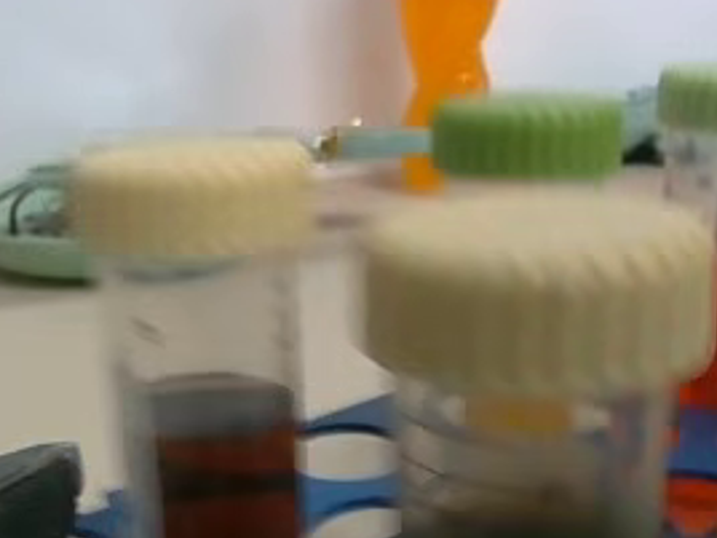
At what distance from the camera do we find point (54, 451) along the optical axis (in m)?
0.097

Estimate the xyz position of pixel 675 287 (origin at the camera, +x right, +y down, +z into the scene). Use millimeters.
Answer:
(28, 2, 95)

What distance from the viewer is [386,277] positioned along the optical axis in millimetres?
99

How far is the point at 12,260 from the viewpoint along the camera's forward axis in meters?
0.518

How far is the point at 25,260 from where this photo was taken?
51.6 cm

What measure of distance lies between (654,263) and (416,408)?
0.026 metres

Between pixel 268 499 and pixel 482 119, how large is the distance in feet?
0.247

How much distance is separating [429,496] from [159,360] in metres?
0.055

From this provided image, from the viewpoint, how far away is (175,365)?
5.76 inches

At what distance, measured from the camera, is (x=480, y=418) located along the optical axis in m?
0.098

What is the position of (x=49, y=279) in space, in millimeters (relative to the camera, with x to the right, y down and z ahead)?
(-155, 6, 535)

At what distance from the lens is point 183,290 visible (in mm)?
144

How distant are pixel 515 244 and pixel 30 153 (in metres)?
0.605

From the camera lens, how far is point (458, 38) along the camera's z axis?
0.673 meters

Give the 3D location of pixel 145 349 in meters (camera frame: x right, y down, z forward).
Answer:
(-0.029, 0.011, 0.146)

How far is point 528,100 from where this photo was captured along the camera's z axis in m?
0.196

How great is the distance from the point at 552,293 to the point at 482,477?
0.066 feet
